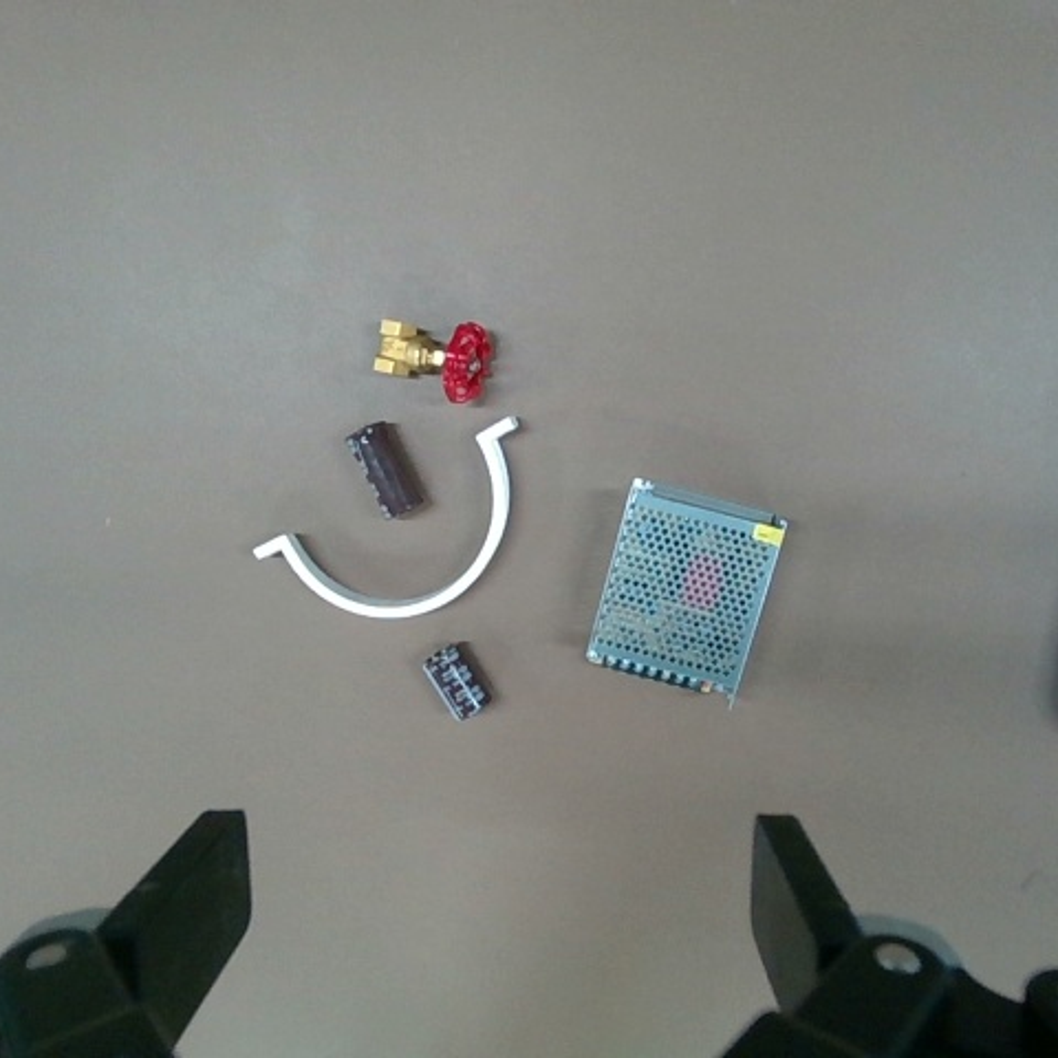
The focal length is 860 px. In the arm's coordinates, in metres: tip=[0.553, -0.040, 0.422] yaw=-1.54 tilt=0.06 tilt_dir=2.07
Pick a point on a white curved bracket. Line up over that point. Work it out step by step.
White curved bracket: pixel (358, 605)
Going straight down, the gripper lands at: (573, 557)
Gap right in the picture: about -0.146 m
Gap up in the picture: about -0.029 m
Picture right, in the arm's axes = (cos(yaw), sin(yaw)) = (cos(-1.54), sin(-1.54)) = (0.031, -1.000)
Picture up, in the arm's axes = (-sin(yaw), cos(yaw)) = (1.000, 0.031)
Move = gap right * picture right + gap up * picture up = -0.146 * (0.031, -1.000) + (-0.029) * (1.000, 0.031) = (-0.034, 0.145) m
Goal = tip + move = (0.553, -0.040) + (-0.034, 0.145) = (0.519, 0.105) m
Distance to move = sqrt((-0.034)^2 + 0.145^2) = 0.149 m
Already lined up (within 0.02 m)? 0.149 >= 0.02, so no
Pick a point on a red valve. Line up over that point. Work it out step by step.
Red valve: pixel (470, 347)
Going straight down, the gripper lands at: (573, 557)
Gap right in the picture: about -0.061 m
Gap up in the picture: about 0.138 m
Picture right, in the arm's axes = (cos(yaw), sin(yaw)) = (cos(-1.54), sin(-1.54)) = (0.031, -1.000)
Picture up, in the arm's axes = (-sin(yaw), cos(yaw)) = (1.000, 0.031)
Move = gap right * picture right + gap up * picture up = -0.061 * (0.031, -1.000) + 0.138 * (1.000, 0.031) = (0.136, 0.065) m
Goal = tip + move = (0.553, -0.040) + (0.136, 0.065) = (0.689, 0.025) m
Distance to move = sqrt(0.136^2 + 0.065^2) = 0.151 m
Already lined up (within 0.02 m)? 0.151 >= 0.02, so no
